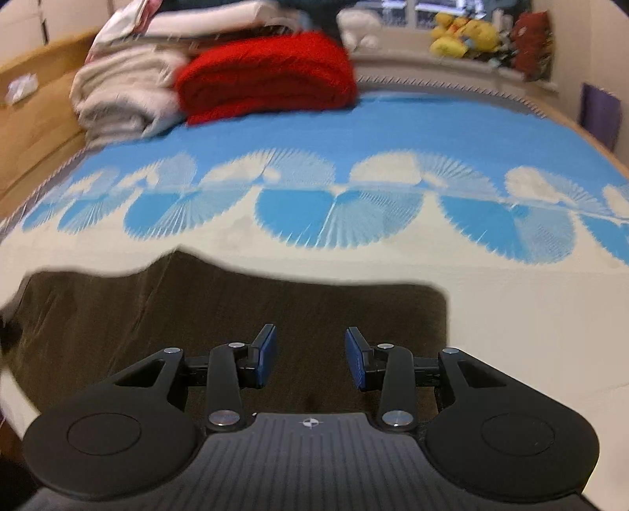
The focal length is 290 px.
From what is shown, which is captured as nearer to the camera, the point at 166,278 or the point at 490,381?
the point at 490,381

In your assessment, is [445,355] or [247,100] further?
[247,100]

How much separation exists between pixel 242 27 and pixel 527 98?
1252 millimetres

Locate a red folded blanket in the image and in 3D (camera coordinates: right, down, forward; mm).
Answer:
(267,82), at (-133, -535, 740)

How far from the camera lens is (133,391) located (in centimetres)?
6.0

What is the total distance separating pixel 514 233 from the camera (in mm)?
361

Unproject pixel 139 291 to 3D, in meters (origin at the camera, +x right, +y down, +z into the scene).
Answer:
(-0.196, 0.031, 0.292)

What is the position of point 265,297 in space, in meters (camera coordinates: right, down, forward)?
(-0.044, 0.031, 0.273)

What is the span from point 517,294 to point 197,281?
362 millimetres

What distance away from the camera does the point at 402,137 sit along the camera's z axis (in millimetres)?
627

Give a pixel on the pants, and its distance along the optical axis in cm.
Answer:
(220, 310), 26.2 cm

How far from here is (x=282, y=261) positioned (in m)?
0.373

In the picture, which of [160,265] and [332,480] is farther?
[160,265]

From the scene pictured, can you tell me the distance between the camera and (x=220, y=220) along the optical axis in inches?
17.84

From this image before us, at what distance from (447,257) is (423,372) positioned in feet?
0.971

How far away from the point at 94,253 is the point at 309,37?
2.861 feet

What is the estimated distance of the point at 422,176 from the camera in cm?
49.1

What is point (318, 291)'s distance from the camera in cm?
27.8

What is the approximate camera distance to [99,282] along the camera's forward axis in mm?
328
